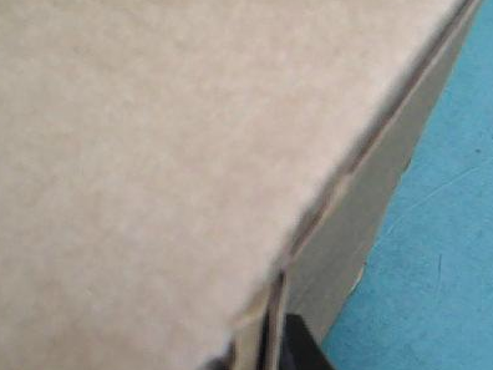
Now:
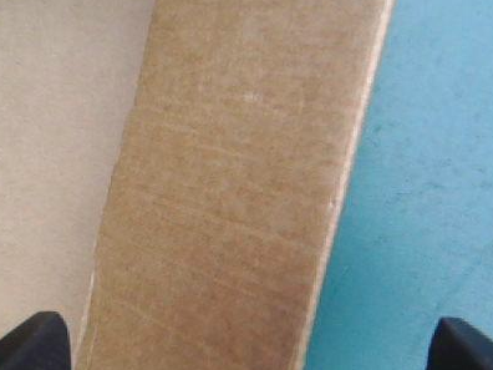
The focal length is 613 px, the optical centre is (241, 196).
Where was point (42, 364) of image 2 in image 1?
on the gripper
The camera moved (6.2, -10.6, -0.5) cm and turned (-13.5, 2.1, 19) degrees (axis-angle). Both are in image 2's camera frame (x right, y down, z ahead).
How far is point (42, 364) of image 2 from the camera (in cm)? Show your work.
Match in image 1: it moves with the camera, so can't triangulate
Depth ≈ 10.6 cm
